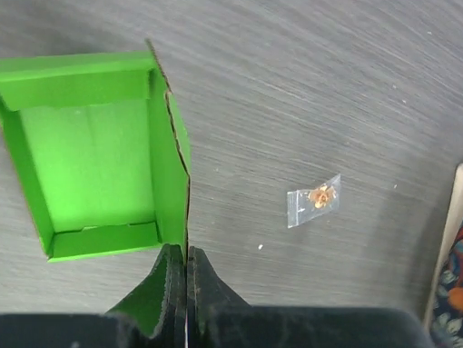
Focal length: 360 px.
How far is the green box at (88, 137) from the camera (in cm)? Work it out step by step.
Physical size ~ 13.7 cm
Endpoints: (80, 55), (100, 254)
Size in pixels = sqrt((100 - 80)**2 + (254 - 55)**2) = 200 px
Distance from the camera = focal length * physical size / size in pixels = 360 * 13.7 / 200 = 24.7 cm
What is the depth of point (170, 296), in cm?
9.1
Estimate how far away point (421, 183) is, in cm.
40.8
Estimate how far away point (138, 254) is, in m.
0.311
